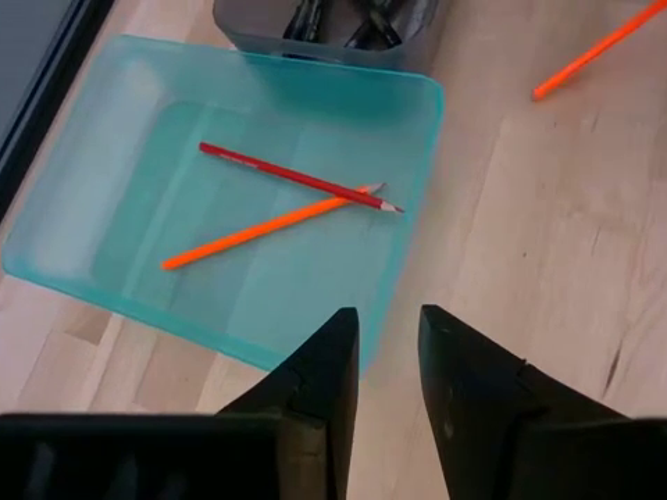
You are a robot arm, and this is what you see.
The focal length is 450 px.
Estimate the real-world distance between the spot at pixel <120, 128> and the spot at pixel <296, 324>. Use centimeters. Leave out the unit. 23.8
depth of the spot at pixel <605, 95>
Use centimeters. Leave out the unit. 30.2
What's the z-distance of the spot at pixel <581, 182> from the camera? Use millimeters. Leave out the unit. 290
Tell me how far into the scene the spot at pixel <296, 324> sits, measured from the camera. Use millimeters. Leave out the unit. 307
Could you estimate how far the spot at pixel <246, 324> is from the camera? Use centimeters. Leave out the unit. 31.5
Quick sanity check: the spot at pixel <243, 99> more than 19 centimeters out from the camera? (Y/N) Y
